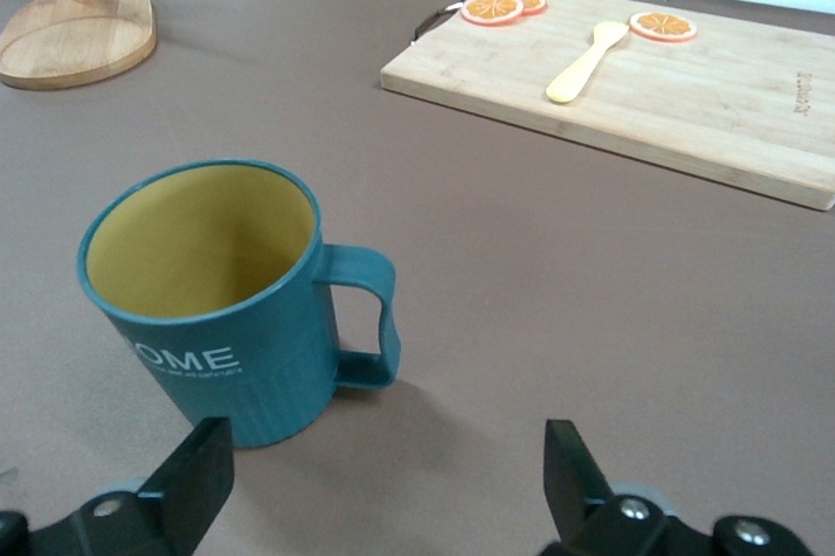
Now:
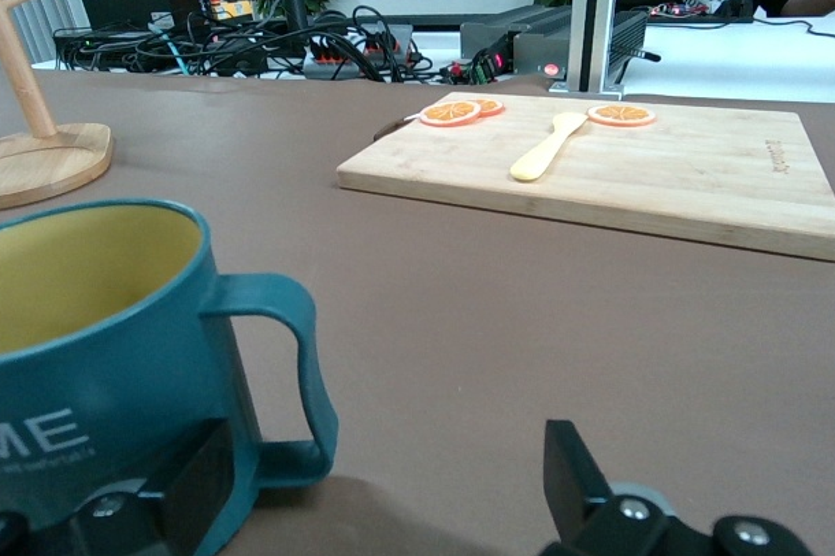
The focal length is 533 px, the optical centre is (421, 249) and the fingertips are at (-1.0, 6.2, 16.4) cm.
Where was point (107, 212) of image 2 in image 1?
[226, 171]
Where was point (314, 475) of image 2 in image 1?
[379, 383]
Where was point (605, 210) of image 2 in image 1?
[629, 141]
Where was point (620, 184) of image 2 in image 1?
[647, 114]
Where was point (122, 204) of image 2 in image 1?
[238, 164]
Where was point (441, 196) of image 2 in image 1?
[479, 109]
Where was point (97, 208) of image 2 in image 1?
[218, 166]
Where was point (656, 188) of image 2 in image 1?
[679, 122]
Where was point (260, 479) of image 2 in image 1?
[338, 380]
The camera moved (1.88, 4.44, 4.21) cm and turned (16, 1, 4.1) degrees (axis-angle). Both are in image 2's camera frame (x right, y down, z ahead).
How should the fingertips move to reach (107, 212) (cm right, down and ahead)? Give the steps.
Match in image 1: (226, 171)
Lens distortion: small
Corrected for the turn = (226, 171) rotated by (-16, -1, -4.1) degrees = (215, 335)
Shift in y = 335 - 212 = 123 px
Pixels from centre = 335 - 249 = 86 px
Depth = (focal length × move down - pixels from centre × move ahead) / shift = (533 × 4.44 - 86 × 4.21) / 123 = (2366.52 - 362.06) / 123 = 2004.46 / 123 = 16.3 cm
Right of the camera = (x - centre x) × depth / focal length = (107 - 421) × 16.3 / 533 = -9.6 cm
Down from the camera = (y - centre y) × depth / focal length = (212 - 249) × 16.3 / 533 = -1.1 cm
From the fingertips = (right, down, depth) - fingertips = (-9.6, -1.1, 16.3) - (-1.0, 6.2, 16.4) = (-8.6, -7.3, -0.1) cm
Is that point where the fingertips would close? no
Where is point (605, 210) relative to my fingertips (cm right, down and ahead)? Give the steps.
Match in image 1: (629, 141)
Lens distortion: small
Corrected for the turn = (629, 141) rotated by (-16, -1, -4.1) degrees = (611, 278)
Shift in y = 278 - 210 = 68 px
Pixels from centre = 278 - 249 = 29 px
Depth = (focal length × move down - pixels from centre × move ahead) / shift = (533 × 4.44 - 29 × 4.21) / 68 = (2366.52 - 122.09) / 68 = 2244.43 / 68 = 33.0 cm
Right of the camera = (x - centre x) × depth / focal length = (605 - 421) × 33.0 / 533 = 11.4 cm
Down from the camera = (y - centre y) × depth / focal length = (210 - 249) × 33.0 / 533 = -2.4 cm
From the fingertips = (right, down, depth) - fingertips = (11.4, -2.4, 33.0) - (-1.0, 6.2, 16.4) = (12.4, -8.6, 16.6) cm
Is that point where the fingertips would close? no
